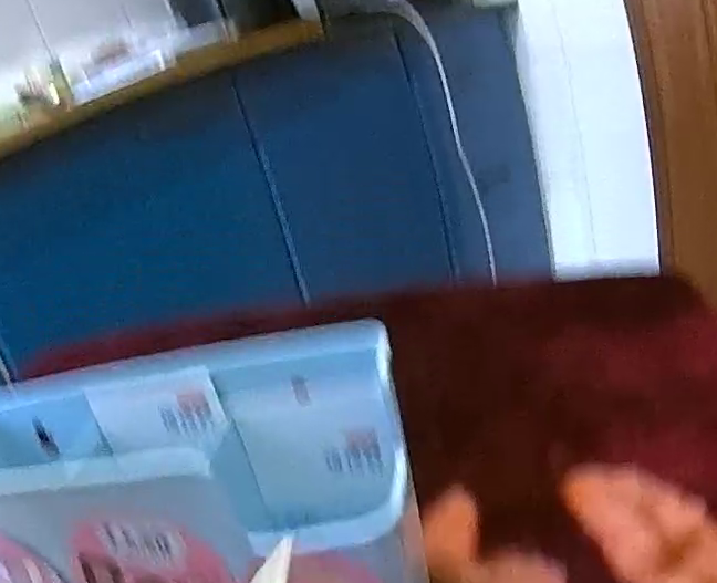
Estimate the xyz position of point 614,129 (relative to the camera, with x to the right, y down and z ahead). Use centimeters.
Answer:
(56.4, -38.3, 140.5)

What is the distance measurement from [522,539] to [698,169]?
1192 mm

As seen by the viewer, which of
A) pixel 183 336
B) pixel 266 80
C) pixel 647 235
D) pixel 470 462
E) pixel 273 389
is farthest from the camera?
pixel 647 235

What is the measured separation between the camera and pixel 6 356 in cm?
74.8

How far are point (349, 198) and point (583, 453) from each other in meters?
0.87

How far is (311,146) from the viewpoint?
3.520 ft

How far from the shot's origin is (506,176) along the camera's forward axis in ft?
4.84

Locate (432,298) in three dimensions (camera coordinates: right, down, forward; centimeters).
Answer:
(5.3, 0.4, 49.7)

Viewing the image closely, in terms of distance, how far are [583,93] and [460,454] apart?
129.9 cm

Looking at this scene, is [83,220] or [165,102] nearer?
[83,220]

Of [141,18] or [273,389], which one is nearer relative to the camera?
[273,389]

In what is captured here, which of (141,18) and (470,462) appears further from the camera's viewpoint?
(141,18)

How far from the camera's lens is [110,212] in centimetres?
83.6

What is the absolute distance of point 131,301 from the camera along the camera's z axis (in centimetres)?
87.0

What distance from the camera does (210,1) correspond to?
3.818 ft

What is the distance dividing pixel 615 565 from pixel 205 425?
175 millimetres

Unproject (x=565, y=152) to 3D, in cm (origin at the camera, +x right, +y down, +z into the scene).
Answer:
(48.1, -34.3, 151.6)

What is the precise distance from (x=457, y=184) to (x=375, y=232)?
0.845 feet

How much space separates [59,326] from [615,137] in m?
1.19

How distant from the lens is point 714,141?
1.18 m

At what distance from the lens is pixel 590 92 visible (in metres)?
1.41

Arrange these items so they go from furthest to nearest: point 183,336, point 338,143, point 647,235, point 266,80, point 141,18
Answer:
1. point 647,235
2. point 141,18
3. point 338,143
4. point 266,80
5. point 183,336

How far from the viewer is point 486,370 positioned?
392mm
